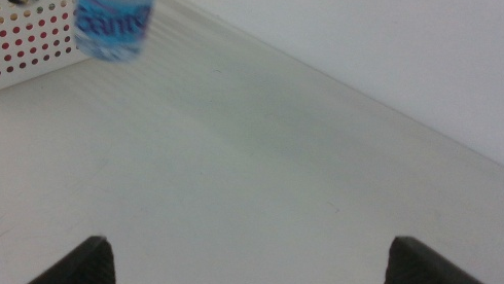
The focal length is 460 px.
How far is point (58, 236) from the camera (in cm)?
43.9
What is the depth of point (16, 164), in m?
0.500
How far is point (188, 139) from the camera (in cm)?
55.0
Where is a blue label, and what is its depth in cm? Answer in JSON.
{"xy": [112, 23], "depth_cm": 38.1}
